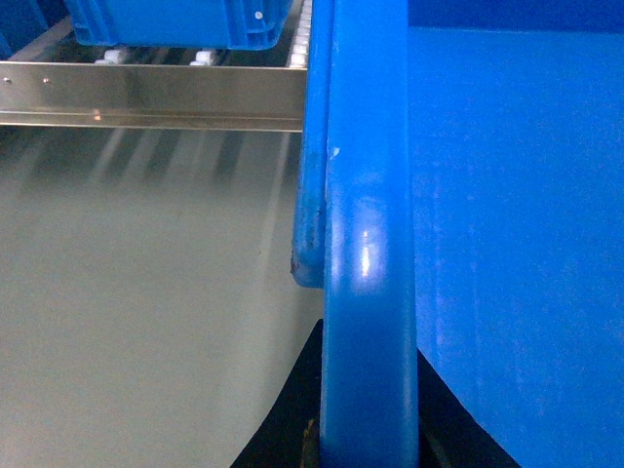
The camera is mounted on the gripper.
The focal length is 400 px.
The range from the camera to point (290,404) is 2.5 inches.
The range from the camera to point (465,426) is 2.5 inches.
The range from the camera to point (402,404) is 2.5 inches.
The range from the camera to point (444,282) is 8.9 inches.
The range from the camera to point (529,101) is 10.1 inches.
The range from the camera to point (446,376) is 8.3 inches.
